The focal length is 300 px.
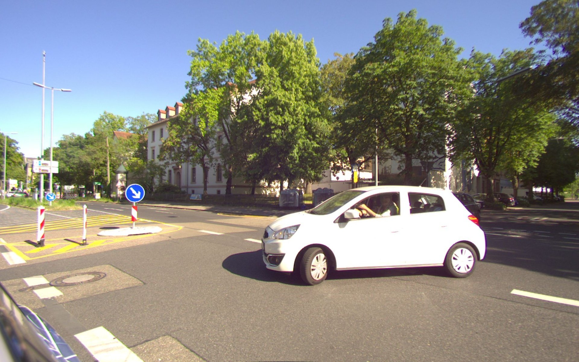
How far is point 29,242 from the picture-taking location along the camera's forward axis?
779cm

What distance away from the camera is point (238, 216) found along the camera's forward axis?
18.0 m

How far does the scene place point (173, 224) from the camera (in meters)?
12.0

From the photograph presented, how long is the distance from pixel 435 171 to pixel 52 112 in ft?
125

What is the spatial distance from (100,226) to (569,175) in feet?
245

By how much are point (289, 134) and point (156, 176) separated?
130 feet

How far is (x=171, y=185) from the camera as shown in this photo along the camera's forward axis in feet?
150

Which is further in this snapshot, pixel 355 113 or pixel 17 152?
pixel 17 152

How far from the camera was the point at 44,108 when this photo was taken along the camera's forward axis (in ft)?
92.0

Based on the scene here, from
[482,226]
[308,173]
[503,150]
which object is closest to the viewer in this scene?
[482,226]

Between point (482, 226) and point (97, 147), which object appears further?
point (97, 147)

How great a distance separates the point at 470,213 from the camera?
4.86m

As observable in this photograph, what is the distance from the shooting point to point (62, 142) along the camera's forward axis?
234ft

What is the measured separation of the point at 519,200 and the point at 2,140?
229 ft

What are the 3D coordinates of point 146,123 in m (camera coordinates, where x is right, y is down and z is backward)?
(-28.96, -11.46, -62.67)

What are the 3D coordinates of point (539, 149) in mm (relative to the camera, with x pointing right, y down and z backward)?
(29883, -3496, -35277)

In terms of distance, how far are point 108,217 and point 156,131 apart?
45.4 m

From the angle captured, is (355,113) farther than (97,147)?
No

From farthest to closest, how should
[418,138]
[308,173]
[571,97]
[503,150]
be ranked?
[503,150]
[308,173]
[571,97]
[418,138]

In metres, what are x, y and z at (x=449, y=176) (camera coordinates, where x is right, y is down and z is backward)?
(21.39, -0.39, -39.22)

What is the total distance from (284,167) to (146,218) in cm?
1358

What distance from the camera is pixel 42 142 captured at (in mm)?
27836

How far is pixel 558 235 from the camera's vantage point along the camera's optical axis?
970cm
